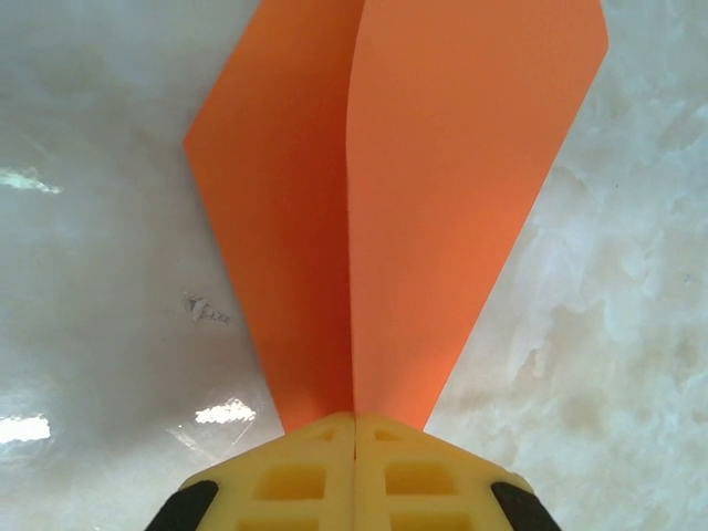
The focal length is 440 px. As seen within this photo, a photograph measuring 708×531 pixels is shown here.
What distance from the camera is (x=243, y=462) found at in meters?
0.069

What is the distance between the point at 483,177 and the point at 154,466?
11.7cm

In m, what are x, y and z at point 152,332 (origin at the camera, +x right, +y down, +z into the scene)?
(-0.046, 0.014, 0.098)

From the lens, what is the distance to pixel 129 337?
9.7cm

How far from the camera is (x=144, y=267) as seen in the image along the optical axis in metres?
0.095

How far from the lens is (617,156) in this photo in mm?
155

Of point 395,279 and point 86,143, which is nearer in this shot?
point 86,143

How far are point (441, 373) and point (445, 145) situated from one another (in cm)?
6.7

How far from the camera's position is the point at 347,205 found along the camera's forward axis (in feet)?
0.353

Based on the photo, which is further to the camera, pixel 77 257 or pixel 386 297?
pixel 386 297

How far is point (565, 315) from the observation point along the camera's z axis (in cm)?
15.9

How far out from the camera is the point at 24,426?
0.299 ft

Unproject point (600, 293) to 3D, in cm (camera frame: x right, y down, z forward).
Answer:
(9.4, 0.9, 16.5)

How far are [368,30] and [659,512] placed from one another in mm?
267

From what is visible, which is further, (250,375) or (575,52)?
(575,52)

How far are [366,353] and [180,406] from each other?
0.158 feet

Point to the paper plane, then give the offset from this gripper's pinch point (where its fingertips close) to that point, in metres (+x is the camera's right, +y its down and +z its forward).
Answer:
(409, 188), offset (0.014, -0.057, 0.024)

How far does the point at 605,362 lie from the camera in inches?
6.92
